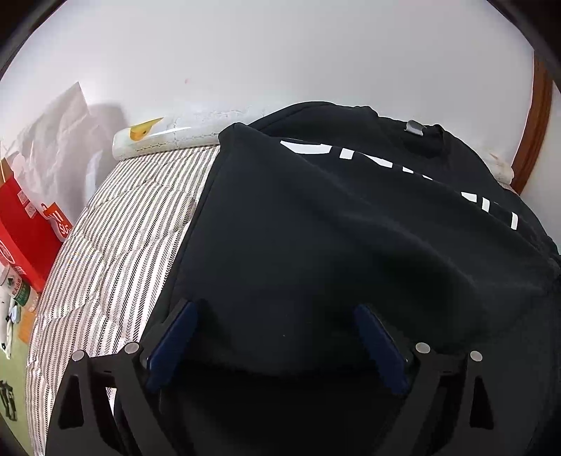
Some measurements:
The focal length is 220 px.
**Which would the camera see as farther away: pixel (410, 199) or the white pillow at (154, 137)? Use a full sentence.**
Between pixel (410, 199) and the white pillow at (154, 137), the object deeper in the scene is the white pillow at (154, 137).

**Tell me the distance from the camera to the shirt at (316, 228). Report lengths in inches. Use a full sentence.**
The shirt at (316, 228) has a depth from the camera of 5.6 inches.

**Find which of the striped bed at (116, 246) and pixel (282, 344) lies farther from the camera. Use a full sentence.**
As for the striped bed at (116, 246) and pixel (282, 344), the farther away is the striped bed at (116, 246).

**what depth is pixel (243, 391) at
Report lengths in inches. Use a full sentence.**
The camera is separated from pixel (243, 391) by 3.4 inches.

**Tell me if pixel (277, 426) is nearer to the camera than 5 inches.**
yes

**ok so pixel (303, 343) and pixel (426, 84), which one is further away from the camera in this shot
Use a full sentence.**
Of pixel (303, 343) and pixel (426, 84), the camera is farther from pixel (426, 84).

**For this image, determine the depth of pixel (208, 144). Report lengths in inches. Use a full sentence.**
Pixel (208, 144) appears at a camera distance of 10.2 inches.

